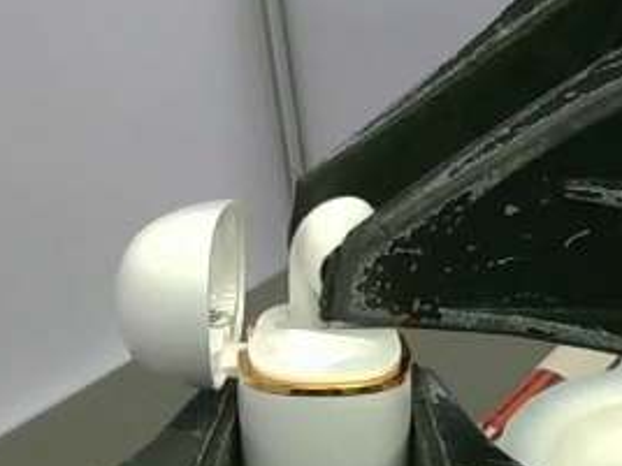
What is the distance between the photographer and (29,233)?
824 millimetres

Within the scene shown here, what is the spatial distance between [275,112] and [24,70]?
342 mm

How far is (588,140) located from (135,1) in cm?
83.3

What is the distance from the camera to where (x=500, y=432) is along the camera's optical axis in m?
0.649

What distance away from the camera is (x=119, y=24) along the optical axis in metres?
0.888

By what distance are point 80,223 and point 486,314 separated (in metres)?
0.781

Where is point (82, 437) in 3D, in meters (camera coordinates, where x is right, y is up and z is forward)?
(-0.193, -0.173, 0.760)

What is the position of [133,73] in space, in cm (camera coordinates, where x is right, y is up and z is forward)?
(-17.6, 15.8, 90.6)

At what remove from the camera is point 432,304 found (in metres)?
0.126

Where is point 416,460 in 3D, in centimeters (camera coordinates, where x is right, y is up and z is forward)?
(1.3, -2.9, 11.3)

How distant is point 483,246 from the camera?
12.5 centimetres

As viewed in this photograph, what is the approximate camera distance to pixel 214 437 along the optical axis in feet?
0.362

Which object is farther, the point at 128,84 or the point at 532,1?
the point at 128,84

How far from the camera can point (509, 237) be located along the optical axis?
0.409 feet

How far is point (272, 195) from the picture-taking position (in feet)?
3.571

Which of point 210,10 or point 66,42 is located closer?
point 66,42

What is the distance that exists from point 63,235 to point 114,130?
0.116 metres

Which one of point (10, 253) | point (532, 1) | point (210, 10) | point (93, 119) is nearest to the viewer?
point (532, 1)

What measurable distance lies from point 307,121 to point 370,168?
3.068 feet

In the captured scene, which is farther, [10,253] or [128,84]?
[128,84]

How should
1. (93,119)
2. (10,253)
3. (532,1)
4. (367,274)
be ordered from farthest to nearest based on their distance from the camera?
(93,119), (10,253), (532,1), (367,274)

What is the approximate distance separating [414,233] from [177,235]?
0.033 metres

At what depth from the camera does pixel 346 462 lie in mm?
107
